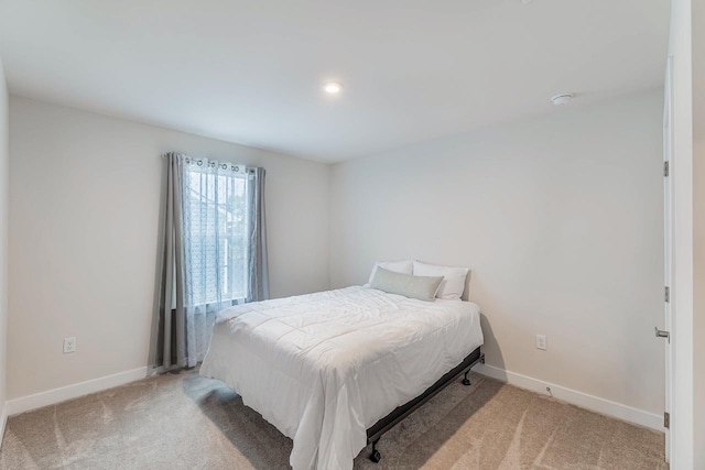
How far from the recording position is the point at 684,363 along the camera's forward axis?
3.03 feet

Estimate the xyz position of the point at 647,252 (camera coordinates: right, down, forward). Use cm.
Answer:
(207, 12, 219)

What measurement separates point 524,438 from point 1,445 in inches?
130

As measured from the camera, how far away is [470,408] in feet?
7.87

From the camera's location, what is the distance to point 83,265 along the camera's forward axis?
2590 millimetres

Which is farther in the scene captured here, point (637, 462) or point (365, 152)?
point (365, 152)

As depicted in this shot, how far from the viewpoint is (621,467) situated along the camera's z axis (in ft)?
5.88

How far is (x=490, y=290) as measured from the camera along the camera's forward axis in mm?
2936

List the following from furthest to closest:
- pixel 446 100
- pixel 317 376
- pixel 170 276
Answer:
1. pixel 170 276
2. pixel 446 100
3. pixel 317 376

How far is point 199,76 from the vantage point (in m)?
2.04

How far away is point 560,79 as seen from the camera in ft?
6.73

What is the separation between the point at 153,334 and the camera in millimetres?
2951

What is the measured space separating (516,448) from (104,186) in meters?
3.71

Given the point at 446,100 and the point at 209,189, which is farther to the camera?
the point at 209,189

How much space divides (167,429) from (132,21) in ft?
8.01

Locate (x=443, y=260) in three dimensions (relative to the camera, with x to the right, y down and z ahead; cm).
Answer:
(96, 27, 328)

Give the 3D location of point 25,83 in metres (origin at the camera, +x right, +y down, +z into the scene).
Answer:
(-2.22, -1.03, 2.12)

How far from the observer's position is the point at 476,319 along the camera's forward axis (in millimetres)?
2752

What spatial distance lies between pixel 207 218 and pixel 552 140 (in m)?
3.32

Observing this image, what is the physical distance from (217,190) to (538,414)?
3516mm

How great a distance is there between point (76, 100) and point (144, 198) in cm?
88

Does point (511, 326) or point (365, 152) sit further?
point (365, 152)

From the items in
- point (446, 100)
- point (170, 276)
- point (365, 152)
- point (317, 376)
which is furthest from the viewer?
point (365, 152)
